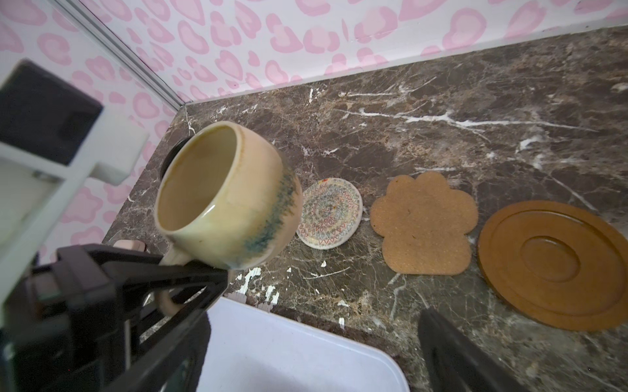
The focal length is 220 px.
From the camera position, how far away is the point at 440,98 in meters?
0.33

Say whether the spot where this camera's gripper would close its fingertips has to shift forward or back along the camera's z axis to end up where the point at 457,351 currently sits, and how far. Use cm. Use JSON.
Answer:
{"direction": "back", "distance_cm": 2.5}

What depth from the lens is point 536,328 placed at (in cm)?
19.5

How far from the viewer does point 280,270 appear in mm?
319

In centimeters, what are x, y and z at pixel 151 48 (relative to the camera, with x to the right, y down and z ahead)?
(-41.8, -36.2, 57.5)

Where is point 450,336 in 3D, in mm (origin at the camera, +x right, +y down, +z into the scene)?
(47, 44, 74)

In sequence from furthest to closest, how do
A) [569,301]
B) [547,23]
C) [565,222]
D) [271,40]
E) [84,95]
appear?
[271,40], [547,23], [565,222], [569,301], [84,95]

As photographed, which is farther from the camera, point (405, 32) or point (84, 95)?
point (405, 32)

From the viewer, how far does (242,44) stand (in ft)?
1.62

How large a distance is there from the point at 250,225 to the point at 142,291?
0.06 meters

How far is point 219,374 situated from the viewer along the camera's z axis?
0.29 m

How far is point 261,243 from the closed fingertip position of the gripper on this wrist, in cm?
6.5

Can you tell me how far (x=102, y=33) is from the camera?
55.2 cm

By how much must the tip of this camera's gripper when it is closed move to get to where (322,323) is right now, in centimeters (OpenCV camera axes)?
(1.3, 9.5, 17.3)

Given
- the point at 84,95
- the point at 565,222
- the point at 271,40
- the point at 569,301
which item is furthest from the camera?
the point at 271,40

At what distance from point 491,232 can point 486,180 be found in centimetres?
6.5

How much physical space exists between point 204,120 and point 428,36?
0.54m

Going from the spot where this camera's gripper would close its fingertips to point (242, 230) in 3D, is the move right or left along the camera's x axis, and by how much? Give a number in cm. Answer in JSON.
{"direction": "left", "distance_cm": 4.1}

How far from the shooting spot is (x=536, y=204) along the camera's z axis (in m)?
0.22

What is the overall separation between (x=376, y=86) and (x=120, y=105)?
0.69 meters

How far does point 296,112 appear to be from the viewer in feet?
1.50

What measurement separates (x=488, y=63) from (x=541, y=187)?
19.6 cm

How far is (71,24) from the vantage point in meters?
0.53

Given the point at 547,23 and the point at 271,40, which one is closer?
the point at 547,23

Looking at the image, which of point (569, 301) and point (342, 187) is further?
point (342, 187)

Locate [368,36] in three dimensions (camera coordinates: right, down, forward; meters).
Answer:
(0.104, -0.276, 0.407)

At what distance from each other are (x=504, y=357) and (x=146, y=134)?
316 millimetres
